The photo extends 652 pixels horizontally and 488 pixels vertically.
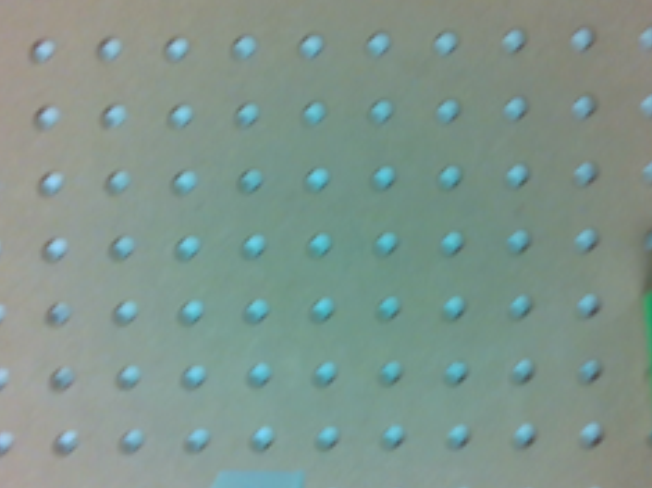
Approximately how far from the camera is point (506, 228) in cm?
31.2

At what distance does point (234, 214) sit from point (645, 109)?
0.154 metres

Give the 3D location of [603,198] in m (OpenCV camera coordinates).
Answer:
(0.101, -0.017, 0.310)

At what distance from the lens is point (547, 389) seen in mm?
312

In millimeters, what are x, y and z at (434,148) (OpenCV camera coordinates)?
(40, -35, 312)

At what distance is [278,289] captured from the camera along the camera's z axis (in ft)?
1.034

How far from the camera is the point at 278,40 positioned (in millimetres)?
314

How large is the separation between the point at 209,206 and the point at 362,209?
5.6 centimetres

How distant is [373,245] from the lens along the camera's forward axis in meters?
0.313

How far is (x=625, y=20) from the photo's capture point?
309 millimetres

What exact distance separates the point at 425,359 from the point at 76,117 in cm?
15.6

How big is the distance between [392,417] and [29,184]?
0.159 metres

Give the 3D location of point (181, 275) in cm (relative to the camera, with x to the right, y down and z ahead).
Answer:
(-5.3, 1.2, 31.7)

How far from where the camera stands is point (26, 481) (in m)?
0.321

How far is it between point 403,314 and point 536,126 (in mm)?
84

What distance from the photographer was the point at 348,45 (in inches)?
12.32

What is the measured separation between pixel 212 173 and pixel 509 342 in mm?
126

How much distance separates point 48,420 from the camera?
32.0 cm
